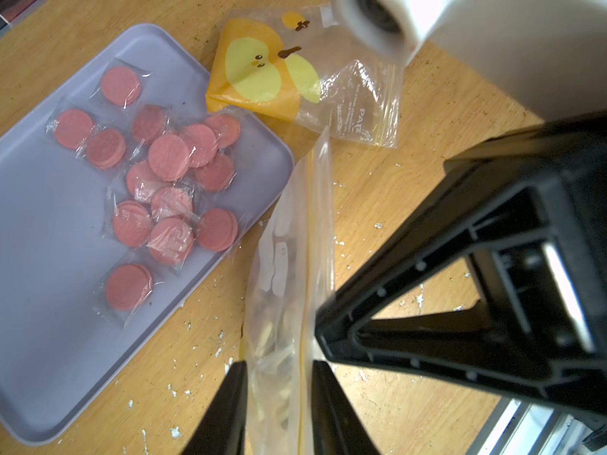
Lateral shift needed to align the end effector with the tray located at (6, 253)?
Best guess: 28.4 cm left.
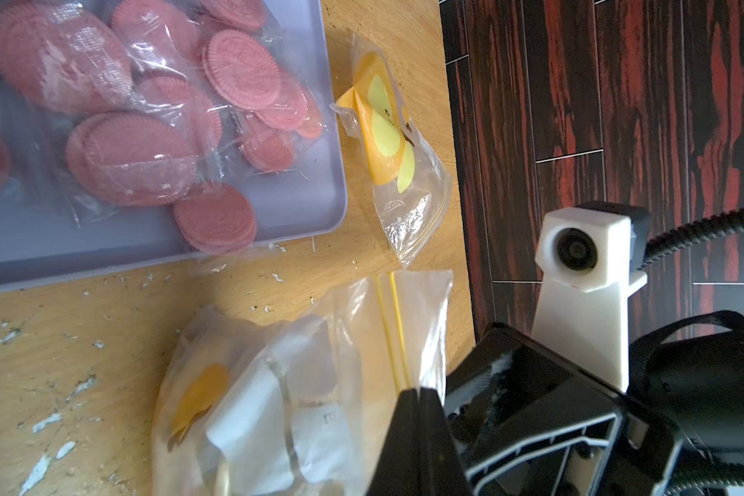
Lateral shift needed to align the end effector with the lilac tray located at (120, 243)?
Best guess: 15.6 cm left.
